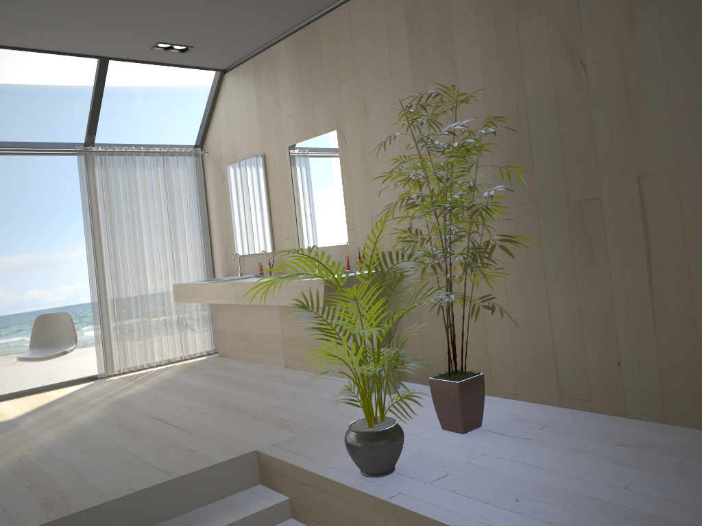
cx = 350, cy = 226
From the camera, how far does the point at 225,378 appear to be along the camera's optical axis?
16.2 feet

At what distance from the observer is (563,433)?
285 cm

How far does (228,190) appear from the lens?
5.90m

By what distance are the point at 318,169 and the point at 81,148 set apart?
7.42 feet

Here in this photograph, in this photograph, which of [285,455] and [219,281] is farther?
[219,281]

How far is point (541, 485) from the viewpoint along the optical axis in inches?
91.3

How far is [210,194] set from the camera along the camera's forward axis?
6.21m

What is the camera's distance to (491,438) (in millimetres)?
2884

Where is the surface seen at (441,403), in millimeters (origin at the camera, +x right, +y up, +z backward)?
(454, -889, -3054)

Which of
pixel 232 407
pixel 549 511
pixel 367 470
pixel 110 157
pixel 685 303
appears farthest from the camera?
pixel 110 157

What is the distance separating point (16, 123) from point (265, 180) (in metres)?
11.7

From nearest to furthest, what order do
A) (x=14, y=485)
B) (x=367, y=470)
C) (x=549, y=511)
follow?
(x=549, y=511) → (x=367, y=470) → (x=14, y=485)

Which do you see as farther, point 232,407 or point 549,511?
point 232,407

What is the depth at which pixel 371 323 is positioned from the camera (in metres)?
2.72

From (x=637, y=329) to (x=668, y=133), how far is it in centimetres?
93

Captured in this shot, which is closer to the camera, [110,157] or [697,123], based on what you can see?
[697,123]

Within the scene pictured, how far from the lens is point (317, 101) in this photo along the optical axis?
4.71m

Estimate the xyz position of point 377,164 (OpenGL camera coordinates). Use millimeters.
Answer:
(184, 438, -4239)

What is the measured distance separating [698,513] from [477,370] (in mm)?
1730

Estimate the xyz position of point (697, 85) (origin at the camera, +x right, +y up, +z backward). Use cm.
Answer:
(150, 61, -263)

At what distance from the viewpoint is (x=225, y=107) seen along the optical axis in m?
5.83

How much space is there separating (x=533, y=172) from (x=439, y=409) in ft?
4.43

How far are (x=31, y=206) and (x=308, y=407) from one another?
1294 centimetres
